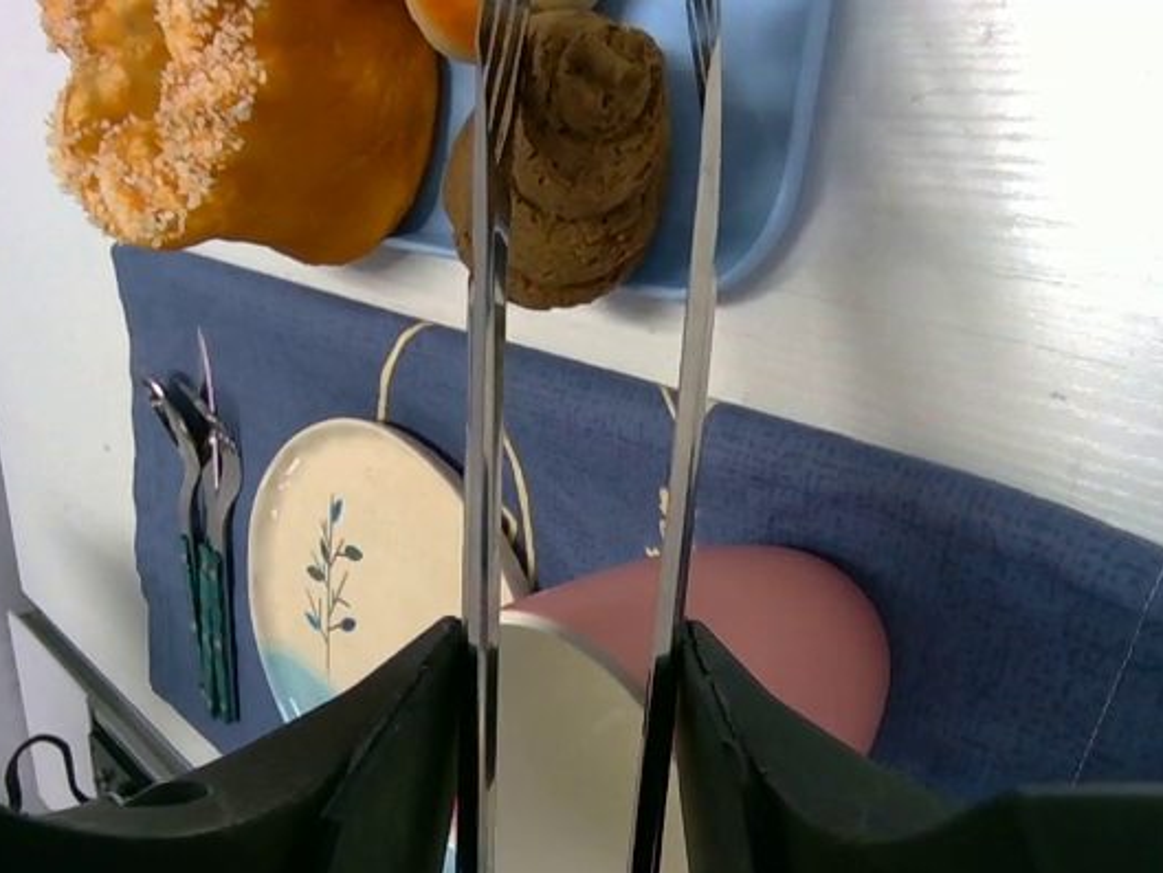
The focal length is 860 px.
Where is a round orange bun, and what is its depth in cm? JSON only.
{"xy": [269, 122], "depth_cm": 24.4}
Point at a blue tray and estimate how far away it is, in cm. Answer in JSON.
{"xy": [777, 38], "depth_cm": 21.1}
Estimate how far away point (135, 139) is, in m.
0.260
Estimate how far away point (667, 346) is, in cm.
25.6
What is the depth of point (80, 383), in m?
0.580
